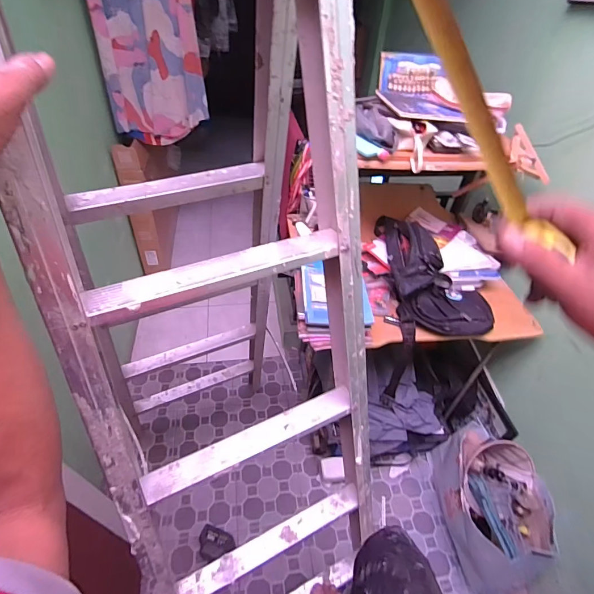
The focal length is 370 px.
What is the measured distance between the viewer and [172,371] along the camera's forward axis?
1787 mm

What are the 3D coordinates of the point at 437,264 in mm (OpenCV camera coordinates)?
(433, -104, 1151)

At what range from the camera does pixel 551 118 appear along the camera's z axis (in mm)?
1127

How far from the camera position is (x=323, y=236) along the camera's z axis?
53.4 centimetres

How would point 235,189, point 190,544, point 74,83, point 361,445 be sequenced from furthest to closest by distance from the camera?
point 74,83
point 190,544
point 361,445
point 235,189

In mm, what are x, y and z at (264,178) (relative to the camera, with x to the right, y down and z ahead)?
(-61, -218, 672)

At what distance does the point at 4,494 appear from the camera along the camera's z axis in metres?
0.253

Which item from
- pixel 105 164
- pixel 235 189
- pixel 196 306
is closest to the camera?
pixel 235 189

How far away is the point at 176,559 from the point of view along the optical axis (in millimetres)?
1281

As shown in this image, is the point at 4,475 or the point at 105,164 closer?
the point at 4,475

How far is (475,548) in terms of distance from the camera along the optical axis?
46.57 inches

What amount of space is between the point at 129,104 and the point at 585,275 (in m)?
1.928

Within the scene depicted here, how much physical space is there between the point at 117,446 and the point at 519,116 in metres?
1.487

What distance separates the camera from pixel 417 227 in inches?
48.09

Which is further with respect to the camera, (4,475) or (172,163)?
(172,163)

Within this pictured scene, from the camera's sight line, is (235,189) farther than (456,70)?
Yes

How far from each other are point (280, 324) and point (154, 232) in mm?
882

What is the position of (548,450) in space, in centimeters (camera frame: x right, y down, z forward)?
(76.0, 46.0, 114.7)

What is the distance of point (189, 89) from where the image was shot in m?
1.698

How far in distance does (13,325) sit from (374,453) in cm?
141.3

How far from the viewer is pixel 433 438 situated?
1.425 meters

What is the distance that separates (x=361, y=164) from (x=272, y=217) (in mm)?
355

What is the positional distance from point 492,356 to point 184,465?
3.899 ft
